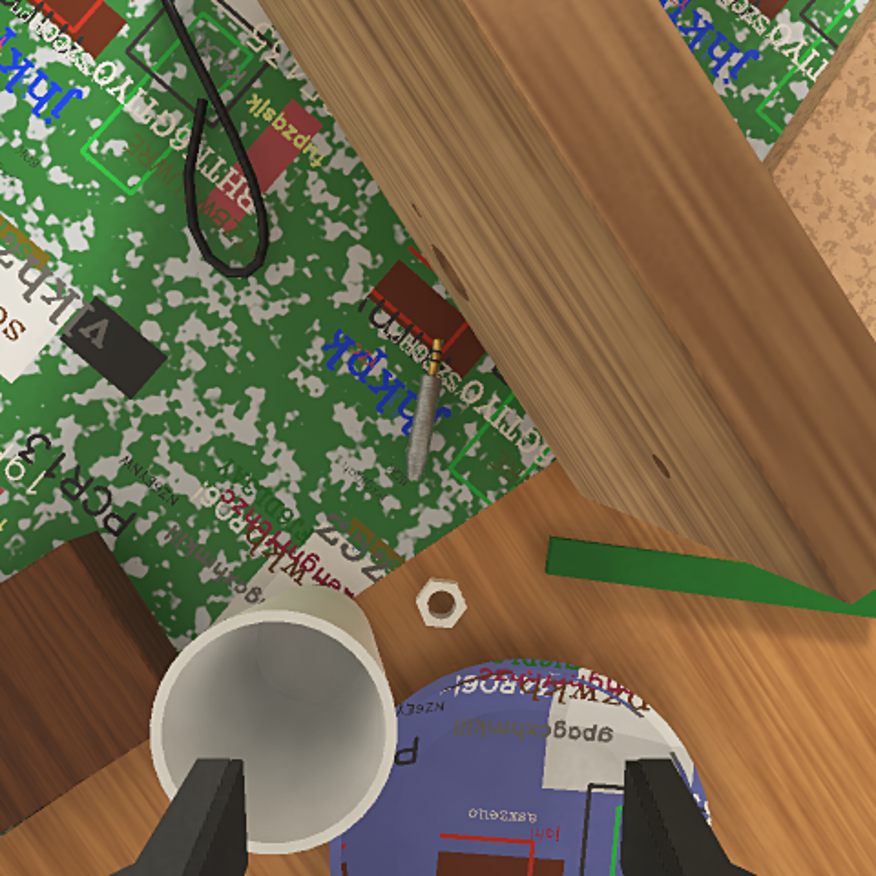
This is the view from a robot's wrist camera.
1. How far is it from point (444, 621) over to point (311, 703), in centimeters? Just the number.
6
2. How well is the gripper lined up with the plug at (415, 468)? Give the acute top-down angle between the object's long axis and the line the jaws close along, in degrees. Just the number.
80
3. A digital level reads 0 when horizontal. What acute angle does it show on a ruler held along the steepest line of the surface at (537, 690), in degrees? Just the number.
36
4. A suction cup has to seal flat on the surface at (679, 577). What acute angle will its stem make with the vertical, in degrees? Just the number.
0
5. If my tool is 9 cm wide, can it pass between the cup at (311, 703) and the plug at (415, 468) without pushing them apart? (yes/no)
No.
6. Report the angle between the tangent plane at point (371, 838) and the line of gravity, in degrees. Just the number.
55
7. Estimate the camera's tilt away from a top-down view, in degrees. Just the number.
2
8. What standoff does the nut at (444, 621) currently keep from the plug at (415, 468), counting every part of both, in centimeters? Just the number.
4
